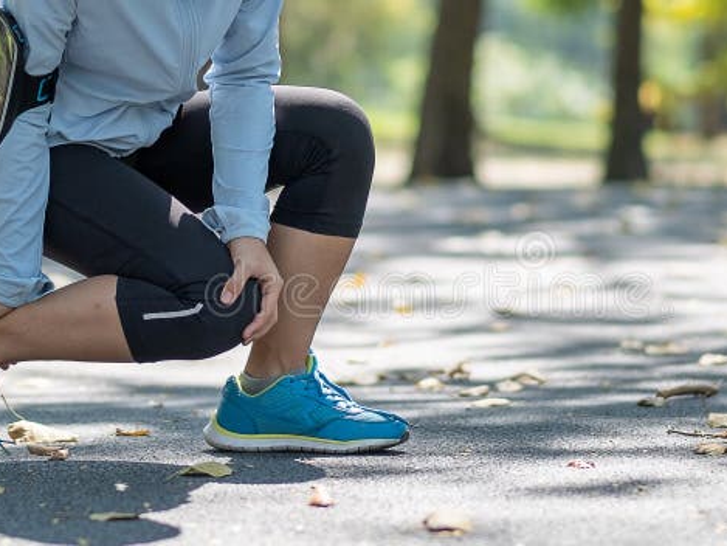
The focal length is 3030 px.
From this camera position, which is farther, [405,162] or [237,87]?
[405,162]

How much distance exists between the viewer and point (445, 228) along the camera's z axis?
20.0 metres

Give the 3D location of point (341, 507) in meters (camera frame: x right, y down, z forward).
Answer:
(-0.04, 0.45, 5.81)

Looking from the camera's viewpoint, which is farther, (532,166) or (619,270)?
(532,166)

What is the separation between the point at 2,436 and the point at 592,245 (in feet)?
34.0

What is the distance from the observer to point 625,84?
1194 inches

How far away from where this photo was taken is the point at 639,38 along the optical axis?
97.5 ft

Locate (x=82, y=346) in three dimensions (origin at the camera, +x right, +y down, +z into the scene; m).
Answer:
(-0.58, 0.15, 6.29)

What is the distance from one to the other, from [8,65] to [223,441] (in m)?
1.18

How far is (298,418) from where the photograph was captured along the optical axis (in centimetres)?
677

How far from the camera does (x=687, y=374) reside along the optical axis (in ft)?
30.2

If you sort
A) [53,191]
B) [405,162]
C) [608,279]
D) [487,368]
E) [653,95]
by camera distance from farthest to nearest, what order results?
[653,95] → [405,162] → [608,279] → [487,368] → [53,191]

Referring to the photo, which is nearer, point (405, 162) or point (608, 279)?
point (608, 279)

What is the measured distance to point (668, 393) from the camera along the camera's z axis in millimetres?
8360

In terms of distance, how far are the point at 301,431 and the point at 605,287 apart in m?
7.41

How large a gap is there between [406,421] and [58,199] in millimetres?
1670

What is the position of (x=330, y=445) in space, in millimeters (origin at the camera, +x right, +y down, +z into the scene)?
(-73, 387, 6783)

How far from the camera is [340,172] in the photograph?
6.71m

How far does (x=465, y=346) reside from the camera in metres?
11.0

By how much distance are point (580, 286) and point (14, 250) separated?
833cm

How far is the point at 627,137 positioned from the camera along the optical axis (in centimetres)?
3076

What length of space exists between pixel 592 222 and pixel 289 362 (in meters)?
13.6

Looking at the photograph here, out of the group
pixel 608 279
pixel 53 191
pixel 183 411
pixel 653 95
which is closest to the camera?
pixel 53 191
